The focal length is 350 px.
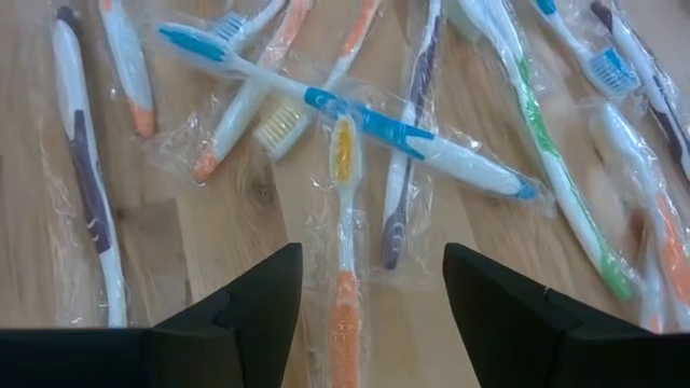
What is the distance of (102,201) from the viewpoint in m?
0.14

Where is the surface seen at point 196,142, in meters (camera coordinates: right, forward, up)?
(-0.068, 0.158, 0.025)

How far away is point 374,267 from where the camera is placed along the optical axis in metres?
0.16

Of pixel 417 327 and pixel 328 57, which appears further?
pixel 328 57

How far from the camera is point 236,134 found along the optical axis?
6.19 inches

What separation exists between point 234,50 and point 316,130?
50 millimetres

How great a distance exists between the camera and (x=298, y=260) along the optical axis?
9.6 cm

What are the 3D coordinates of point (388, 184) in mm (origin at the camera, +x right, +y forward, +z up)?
(19, 164, 6)

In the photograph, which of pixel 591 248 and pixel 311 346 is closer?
pixel 311 346

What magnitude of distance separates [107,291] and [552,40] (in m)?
0.27

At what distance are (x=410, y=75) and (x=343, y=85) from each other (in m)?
0.04

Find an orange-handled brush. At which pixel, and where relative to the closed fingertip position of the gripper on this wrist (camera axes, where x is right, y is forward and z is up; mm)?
[344,260], offset (-11, 46, -9)

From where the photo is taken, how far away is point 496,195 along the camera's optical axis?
17.6cm

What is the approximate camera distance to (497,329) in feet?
0.25

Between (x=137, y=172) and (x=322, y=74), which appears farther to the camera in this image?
(x=322, y=74)

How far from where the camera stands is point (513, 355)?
71 millimetres

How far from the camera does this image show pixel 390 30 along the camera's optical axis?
0.19 meters

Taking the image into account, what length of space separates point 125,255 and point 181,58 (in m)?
0.10
